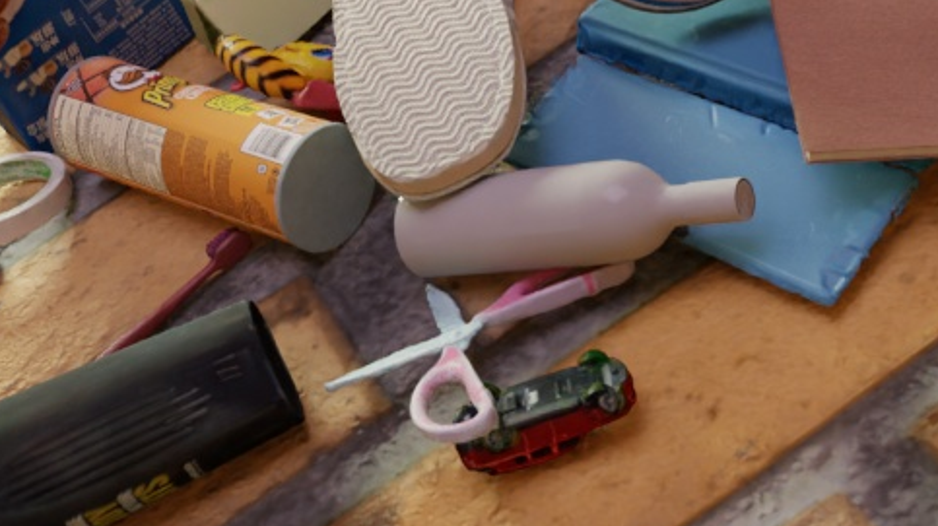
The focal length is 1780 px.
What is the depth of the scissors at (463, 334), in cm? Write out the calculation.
Edges: (324, 387), (633, 264)
True size across the line of sight ≈ 16.6 cm
Apparent size = √((633 − 324)² + (387 − 264)²) = 333 px
Depth = focal length × true size / apparent size = 1780 × 16.6 / 333 = 88.7 cm
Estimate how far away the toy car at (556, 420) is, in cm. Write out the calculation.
Edges: (456, 447), (633, 382)
True size across the line of sight ≈ 9.0 cm
Apparent size = √((633 − 456)² + (447 − 382)²) = 189 px
Depth = focal length × true size / apparent size = 1780 × 9.0 / 189 = 84.8 cm
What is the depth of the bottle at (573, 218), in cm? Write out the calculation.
Edges: (393, 236), (755, 198)
True size across the line of sight ≈ 18.5 cm
Apparent size = √((755 − 393)² + (236 − 198)²) = 364 px
Depth = focal length × true size / apparent size = 1780 × 18.5 / 364 = 90.5 cm
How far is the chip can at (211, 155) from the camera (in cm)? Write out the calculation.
Edges: (54, 89), (372, 207)
True size across the line of sight ≈ 20.3 cm
Apparent size = √((372 − 54)² + (207 − 89)²) = 339 px
Depth = focal length × true size / apparent size = 1780 × 20.3 / 339 = 106.6 cm
